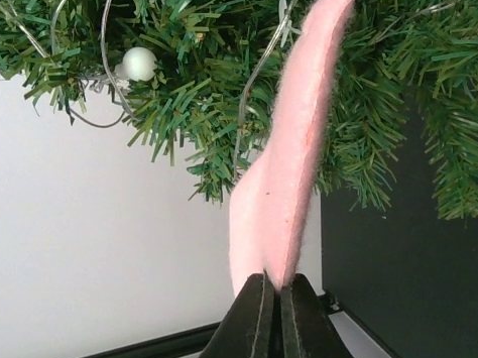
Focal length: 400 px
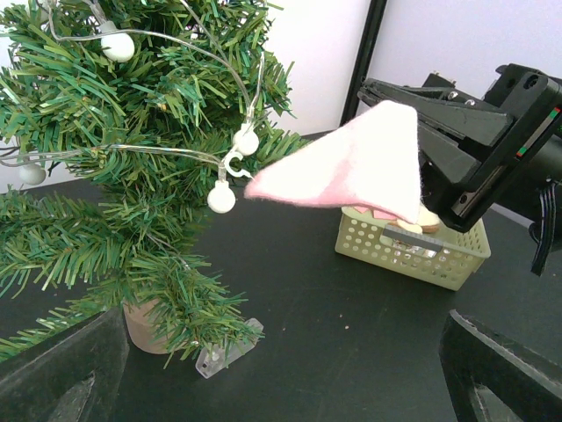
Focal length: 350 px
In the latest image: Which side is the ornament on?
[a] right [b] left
b

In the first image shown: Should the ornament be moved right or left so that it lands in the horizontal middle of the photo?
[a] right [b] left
a

